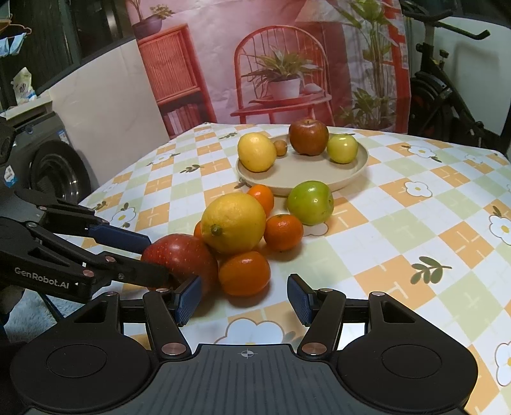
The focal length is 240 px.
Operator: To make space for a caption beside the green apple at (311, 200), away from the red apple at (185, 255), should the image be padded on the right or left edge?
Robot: right
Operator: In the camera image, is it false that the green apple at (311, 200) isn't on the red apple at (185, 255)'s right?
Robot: yes
